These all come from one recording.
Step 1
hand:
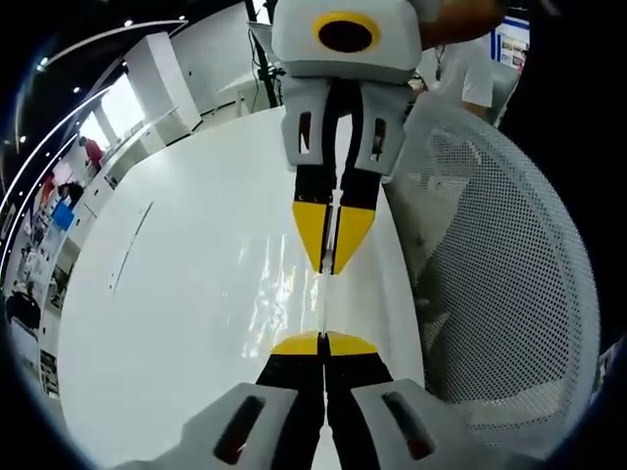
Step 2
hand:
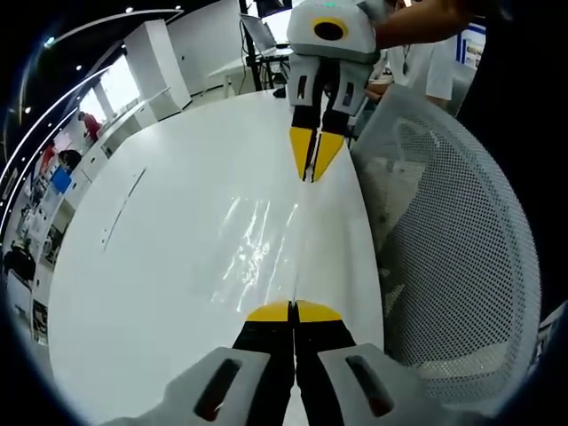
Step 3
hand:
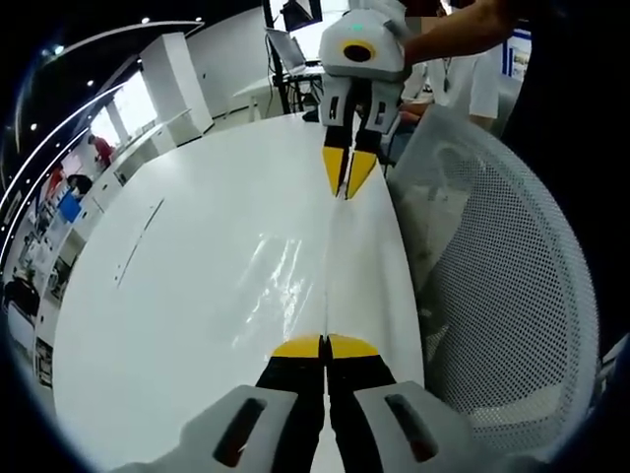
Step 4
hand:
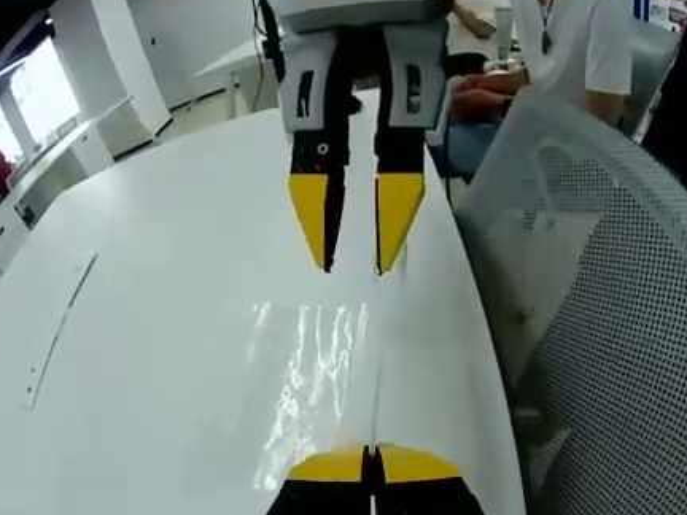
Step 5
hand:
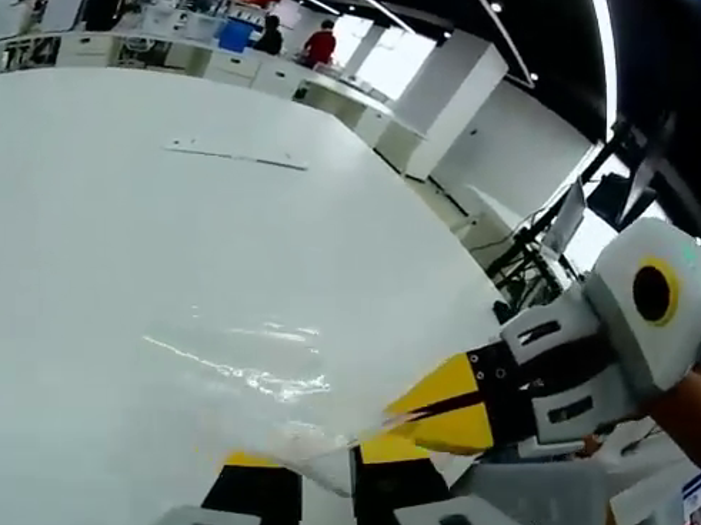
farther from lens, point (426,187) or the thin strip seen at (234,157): Point (426,187).
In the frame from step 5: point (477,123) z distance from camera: 4579 millimeters.
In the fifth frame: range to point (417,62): 4540 millimeters.
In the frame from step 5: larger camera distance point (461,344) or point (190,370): Point (461,344).
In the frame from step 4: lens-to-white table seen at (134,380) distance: 289 millimeters.
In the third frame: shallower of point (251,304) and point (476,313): Point (476,313).
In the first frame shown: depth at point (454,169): 198 millimeters.
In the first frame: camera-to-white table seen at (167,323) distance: 233 millimeters.
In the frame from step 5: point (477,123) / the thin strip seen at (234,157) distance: 5289 millimeters.
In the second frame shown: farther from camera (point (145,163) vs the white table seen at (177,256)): Point (145,163).
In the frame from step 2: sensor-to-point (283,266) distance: 232 millimeters.
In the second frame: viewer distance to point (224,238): 269 millimeters.
